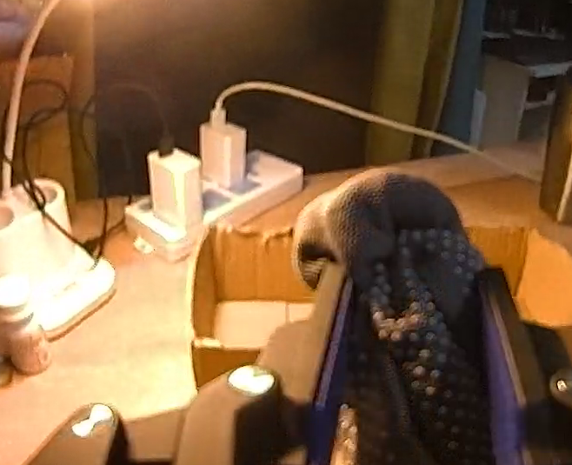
Operator: Where along the depth axis is the point at column 356, row 57, counting from the camera? Round it. Reply in plain English.
Robot: In this image, the depth of the point at column 356, row 57 is roughly 109 cm.
Operator: Work out how far the point at column 19, row 320 is from the camera's viewpoint. Round it. Reply in plain English.
Robot: The point at column 19, row 320 sits 32 cm from the camera.
Operator: depth of the point at column 177, row 267
Round it. Reply in plain English.
Robot: From the viewpoint of this photo, the point at column 177, row 267 is 46 cm away.
Operator: Q: distance between the point at column 520, row 258 and the point at column 525, row 106? Round it. Reply in plain English.
Robot: The point at column 525, row 106 lies at a distance from the point at column 520, row 258 of about 100 cm.
